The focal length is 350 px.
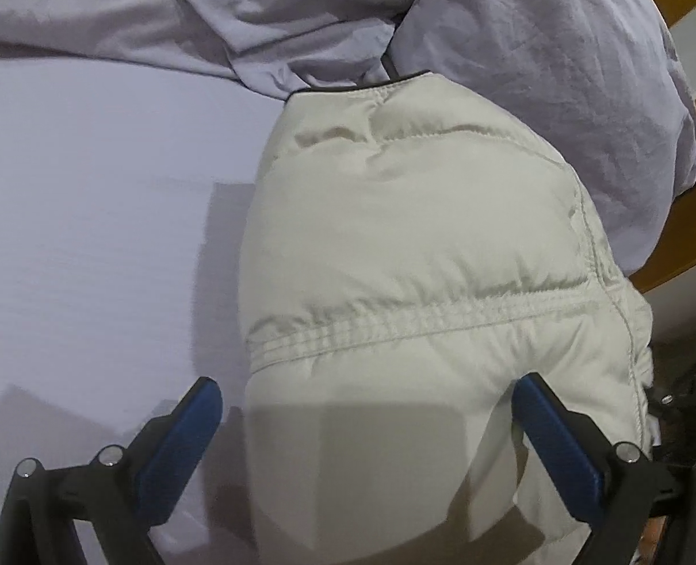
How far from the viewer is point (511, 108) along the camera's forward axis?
0.917 ft

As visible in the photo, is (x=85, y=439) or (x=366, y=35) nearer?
(x=85, y=439)

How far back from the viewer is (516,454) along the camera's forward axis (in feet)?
0.30

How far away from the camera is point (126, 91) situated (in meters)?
0.18

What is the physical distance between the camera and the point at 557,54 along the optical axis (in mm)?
229

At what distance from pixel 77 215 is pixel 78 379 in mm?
75

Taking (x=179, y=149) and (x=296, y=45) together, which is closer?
(x=179, y=149)

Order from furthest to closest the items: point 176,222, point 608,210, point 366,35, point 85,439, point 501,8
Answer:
point 608,210 > point 366,35 > point 501,8 > point 176,222 > point 85,439

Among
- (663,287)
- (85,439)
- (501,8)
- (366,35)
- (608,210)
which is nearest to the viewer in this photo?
(85,439)

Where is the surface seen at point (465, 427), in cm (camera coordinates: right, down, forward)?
(3.3, 4.1, 9.1)

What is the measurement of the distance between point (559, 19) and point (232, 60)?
0.28 m

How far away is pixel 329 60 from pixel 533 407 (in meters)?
0.30

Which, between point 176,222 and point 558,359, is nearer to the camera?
point 558,359

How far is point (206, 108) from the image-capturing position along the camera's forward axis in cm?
20.6

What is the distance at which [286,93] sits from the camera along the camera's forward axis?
261 mm

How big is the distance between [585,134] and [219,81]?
347 millimetres

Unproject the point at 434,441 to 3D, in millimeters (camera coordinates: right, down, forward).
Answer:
(23, 43, 88)

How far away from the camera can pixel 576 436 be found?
69mm

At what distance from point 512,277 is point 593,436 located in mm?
57

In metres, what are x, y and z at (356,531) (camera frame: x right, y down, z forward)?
(0.001, 0.067, 0.078)

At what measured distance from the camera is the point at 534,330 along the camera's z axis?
0.10 meters

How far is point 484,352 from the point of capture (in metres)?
0.10

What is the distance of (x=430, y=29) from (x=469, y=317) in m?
0.29
